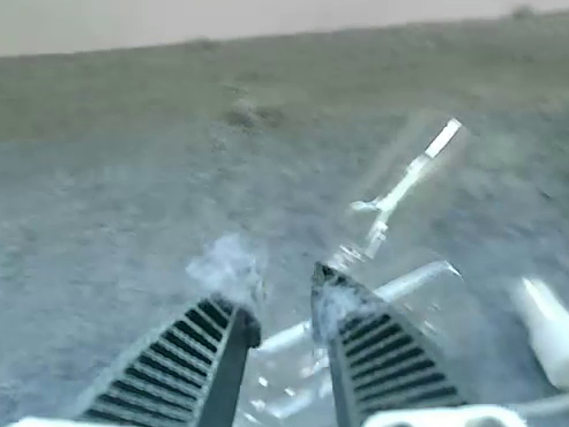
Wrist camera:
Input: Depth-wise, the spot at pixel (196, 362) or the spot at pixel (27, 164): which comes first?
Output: spot at pixel (196, 362)
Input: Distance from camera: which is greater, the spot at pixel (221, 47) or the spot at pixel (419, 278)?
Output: spot at pixel (221, 47)
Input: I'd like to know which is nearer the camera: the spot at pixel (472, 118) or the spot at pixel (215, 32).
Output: spot at pixel (472, 118)
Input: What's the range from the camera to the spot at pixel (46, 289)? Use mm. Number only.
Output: 257
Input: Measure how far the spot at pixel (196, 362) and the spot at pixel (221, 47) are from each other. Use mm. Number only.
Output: 366
